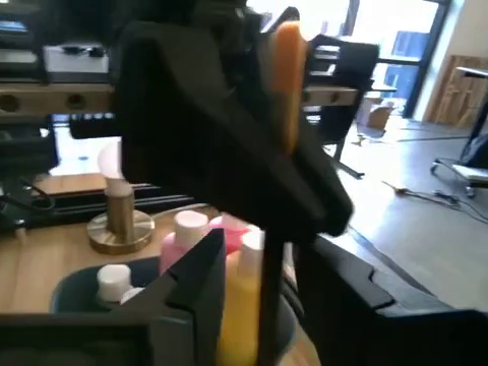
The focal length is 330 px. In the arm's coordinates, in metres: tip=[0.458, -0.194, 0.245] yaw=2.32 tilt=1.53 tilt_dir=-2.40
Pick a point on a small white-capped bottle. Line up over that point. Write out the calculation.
Small white-capped bottle: at (113, 277)
Spot straight below the gripper: (264, 238)
Gap right in the image ≈ -0.104 m
Gap up in the image ≈ 0.141 m (as if seen from straight overhead; perspective puts the point's pixel below the landing spot)
Image right, in the arm's axes = (cos(yaw), sin(yaw)) = (cos(2.32), sin(2.32)) = (-0.681, 0.732)
Image up, in the arm's axes = (-sin(yaw), cos(yaw)) = (-0.732, -0.681)
Move = gap right · image right + gap up · image up = -0.104 · (-0.681, 0.732) + 0.141 · (-0.732, -0.681) = (-0.032, -0.172) m
Goal = tip + move = (0.458, -0.194) + (-0.032, -0.172) = (0.426, -0.366) m
Distance to move = √((-0.032)² + (-0.172)²) = 0.175 m
Lined up to begin with (within 0.02 m)? 0.175 ≥ 0.02, so no
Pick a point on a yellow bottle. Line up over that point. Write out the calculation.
Yellow bottle: at (240, 295)
Spot straight below the gripper: (264, 238)
Gap right in the image ≈ 0.005 m (as if seen from straight overhead; perspective puts the point's pixel left of the landing spot)
Gap up in the image ≈ 0.104 m (as if seen from straight overhead; perspective puts the point's pixel below the landing spot)
Image right, in the arm's axes = (cos(yaw), sin(yaw)) = (cos(2.32), sin(2.32)) = (-0.681, 0.732)
Image up, in the arm's axes = (-sin(yaw), cos(yaw)) = (-0.732, -0.681)
Move = gap right · image right + gap up · image up = 0.005 · (-0.681, 0.732) + 0.104 · (-0.732, -0.681) = (-0.080, -0.067) m
Goal = tip + move = (0.458, -0.194) + (-0.080, -0.067) = (0.378, -0.261) m
Distance to move = √((-0.080)² + (-0.067)²) = 0.104 m
Lined up to begin with (within 0.02 m)? 0.104 ≥ 0.02, so no
